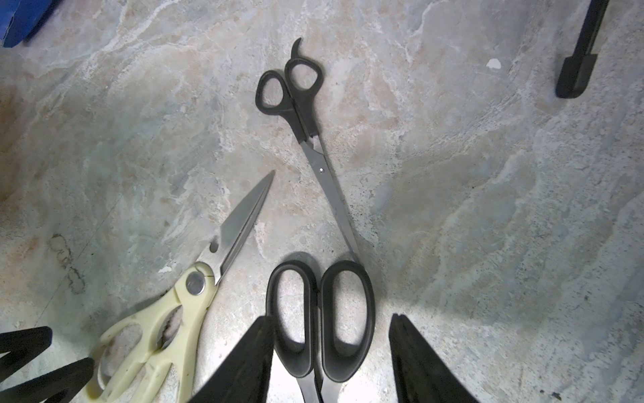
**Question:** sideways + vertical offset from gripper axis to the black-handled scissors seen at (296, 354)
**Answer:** Left by 2.1 centimeters; down by 6.2 centimeters.

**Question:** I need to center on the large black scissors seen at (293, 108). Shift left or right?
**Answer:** Left.

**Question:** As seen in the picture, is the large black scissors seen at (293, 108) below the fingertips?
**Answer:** No.

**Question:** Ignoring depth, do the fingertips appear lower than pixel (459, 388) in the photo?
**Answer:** No.

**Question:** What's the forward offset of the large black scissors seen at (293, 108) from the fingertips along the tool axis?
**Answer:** ~11.2 centimeters.

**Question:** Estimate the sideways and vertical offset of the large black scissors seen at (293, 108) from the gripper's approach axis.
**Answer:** Left by 2.5 centimeters; up by 6.9 centimeters.

